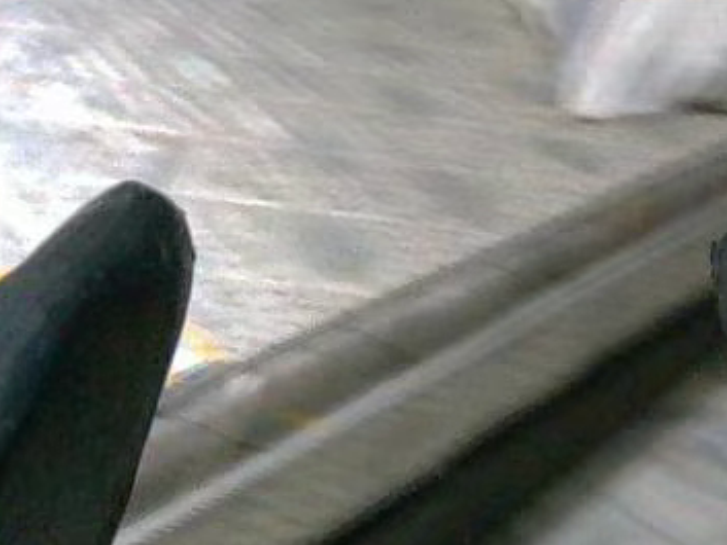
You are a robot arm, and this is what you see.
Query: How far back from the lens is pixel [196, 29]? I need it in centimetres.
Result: 97 cm
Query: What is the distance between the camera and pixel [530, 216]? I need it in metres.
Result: 0.73 m
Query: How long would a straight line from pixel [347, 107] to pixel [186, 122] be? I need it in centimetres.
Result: 16 cm
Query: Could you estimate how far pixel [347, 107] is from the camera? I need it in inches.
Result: 33 in
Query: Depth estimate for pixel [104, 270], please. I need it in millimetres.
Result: 79 mm
